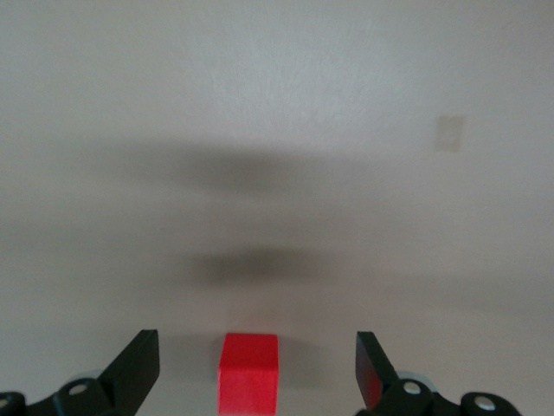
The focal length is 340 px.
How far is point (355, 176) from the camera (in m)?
0.280
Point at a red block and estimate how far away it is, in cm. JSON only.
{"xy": [248, 363], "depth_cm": 27.1}
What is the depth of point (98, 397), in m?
0.101
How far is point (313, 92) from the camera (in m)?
0.261
